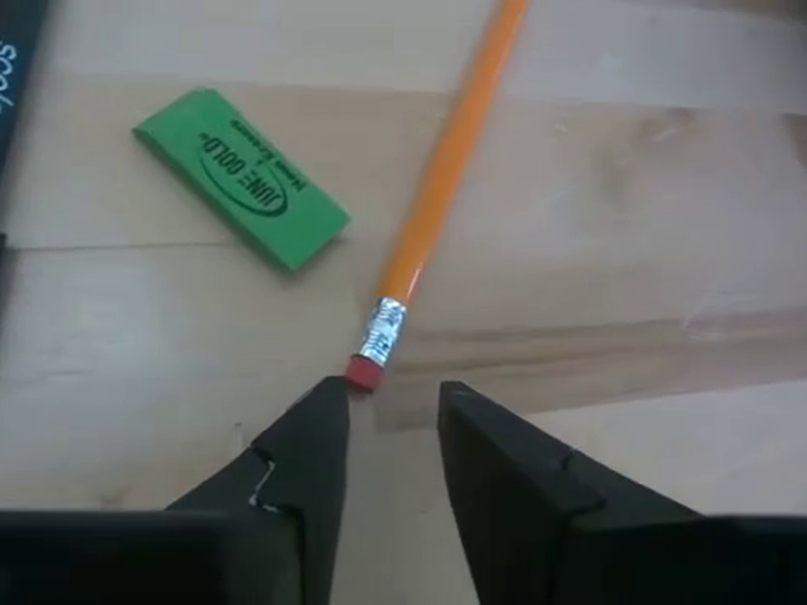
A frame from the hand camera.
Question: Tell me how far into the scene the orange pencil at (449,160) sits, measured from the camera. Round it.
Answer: 5 in

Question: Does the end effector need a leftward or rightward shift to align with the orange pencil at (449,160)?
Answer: right

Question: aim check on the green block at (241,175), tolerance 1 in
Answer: no

